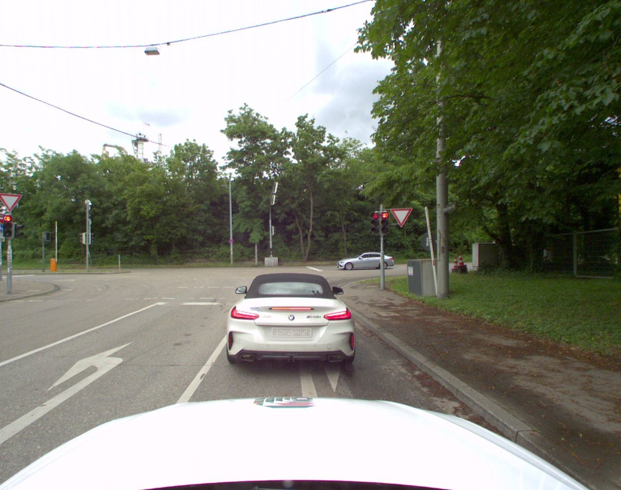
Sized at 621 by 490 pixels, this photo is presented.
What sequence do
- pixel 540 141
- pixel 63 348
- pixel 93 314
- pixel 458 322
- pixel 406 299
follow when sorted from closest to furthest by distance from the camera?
1. pixel 540 141
2. pixel 63 348
3. pixel 458 322
4. pixel 93 314
5. pixel 406 299

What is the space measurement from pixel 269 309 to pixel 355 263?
26.2m

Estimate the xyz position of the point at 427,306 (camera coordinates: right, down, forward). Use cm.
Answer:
(319, 171, 1039)

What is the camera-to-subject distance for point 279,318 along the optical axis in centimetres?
468

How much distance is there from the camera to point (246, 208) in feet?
130

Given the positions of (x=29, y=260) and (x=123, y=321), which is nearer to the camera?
(x=123, y=321)

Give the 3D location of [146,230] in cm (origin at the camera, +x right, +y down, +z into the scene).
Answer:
(-1775, -153, 3758)

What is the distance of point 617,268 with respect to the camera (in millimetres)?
14016

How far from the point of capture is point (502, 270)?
62.9ft

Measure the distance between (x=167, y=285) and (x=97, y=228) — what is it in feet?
98.5

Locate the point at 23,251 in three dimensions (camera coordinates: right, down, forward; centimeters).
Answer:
(-3350, 75, 3940)

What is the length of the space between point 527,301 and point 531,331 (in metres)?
3.33

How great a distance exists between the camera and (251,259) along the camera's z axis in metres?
40.4

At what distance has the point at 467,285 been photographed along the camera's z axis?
13741 mm

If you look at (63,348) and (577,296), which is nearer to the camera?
(63,348)

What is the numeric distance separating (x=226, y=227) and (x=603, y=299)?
1469 inches

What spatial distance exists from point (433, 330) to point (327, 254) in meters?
34.6

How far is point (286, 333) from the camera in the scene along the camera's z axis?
4676mm

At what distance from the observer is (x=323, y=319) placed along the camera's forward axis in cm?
475

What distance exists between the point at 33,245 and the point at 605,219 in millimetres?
52023

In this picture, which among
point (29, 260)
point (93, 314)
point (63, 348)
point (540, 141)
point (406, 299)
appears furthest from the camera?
point (29, 260)

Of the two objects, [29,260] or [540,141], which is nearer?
[540,141]

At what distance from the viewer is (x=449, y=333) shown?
22.6 ft
